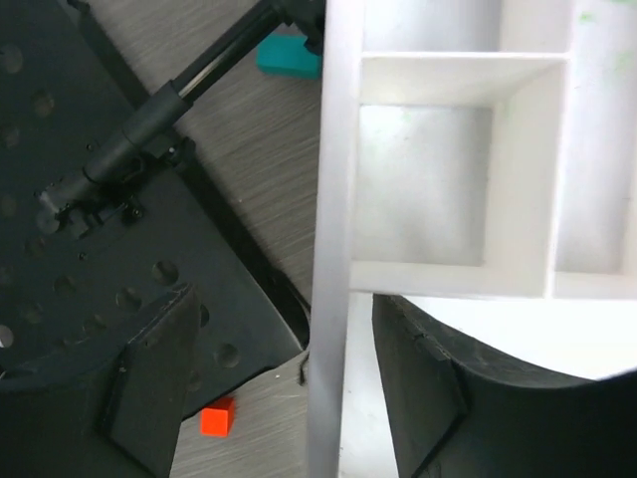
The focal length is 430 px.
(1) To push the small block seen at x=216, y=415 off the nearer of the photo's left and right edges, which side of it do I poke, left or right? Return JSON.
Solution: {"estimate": "right"}
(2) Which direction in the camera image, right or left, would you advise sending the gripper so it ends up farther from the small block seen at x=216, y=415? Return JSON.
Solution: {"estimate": "right"}
